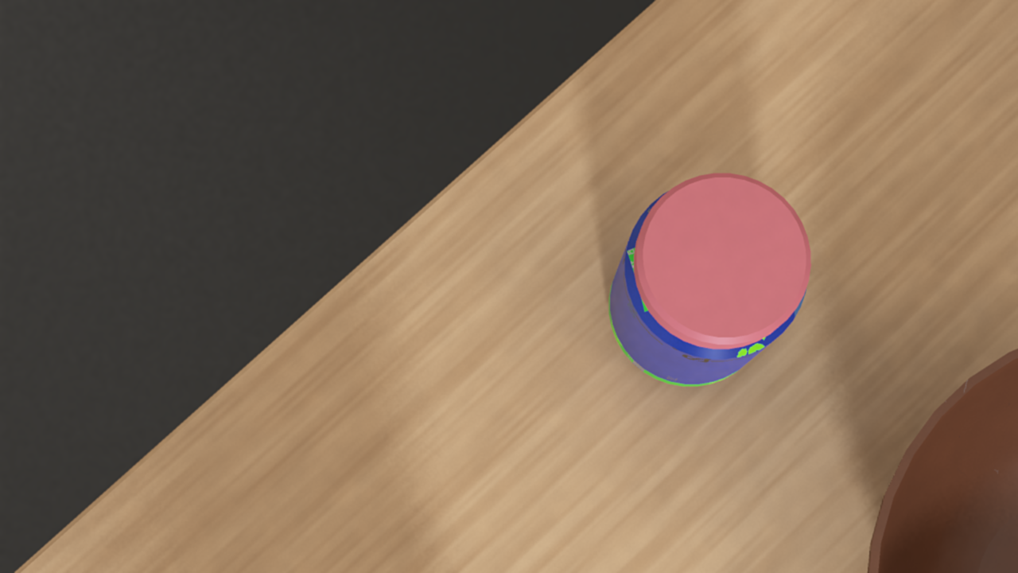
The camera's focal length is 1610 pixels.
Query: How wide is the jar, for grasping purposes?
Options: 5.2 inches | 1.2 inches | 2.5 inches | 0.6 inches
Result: 2.5 inches
